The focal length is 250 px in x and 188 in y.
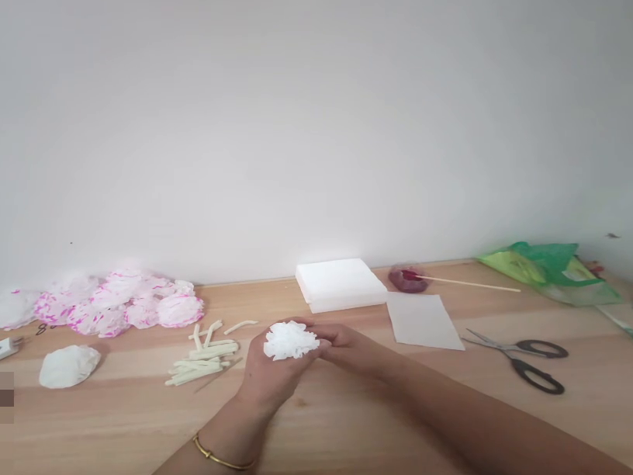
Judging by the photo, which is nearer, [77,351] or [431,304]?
[77,351]

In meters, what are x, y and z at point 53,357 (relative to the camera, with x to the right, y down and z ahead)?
(-0.403, 0.250, 0.276)

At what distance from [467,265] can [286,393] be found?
20.28 inches

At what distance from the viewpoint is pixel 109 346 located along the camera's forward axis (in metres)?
0.354

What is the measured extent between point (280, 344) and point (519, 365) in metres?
0.361

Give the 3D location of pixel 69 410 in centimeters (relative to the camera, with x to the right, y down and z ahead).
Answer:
(-35.9, 34.4, 26.3)

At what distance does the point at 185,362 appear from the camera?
1.091 feet

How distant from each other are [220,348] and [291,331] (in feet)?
0.610

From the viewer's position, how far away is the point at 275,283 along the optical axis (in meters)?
0.525

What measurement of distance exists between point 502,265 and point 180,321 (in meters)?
0.639

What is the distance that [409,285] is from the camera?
0.524 m

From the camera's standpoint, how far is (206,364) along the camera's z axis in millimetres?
335

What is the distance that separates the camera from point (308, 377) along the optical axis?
0.359m

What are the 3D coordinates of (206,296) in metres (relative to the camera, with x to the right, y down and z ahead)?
(-0.227, 0.164, 0.468)

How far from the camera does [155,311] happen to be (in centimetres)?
38.7

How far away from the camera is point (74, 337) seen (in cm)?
36.3

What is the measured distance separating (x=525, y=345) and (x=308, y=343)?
365 mm

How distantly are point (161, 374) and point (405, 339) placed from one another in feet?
1.287

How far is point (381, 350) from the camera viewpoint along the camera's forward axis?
0.318 meters
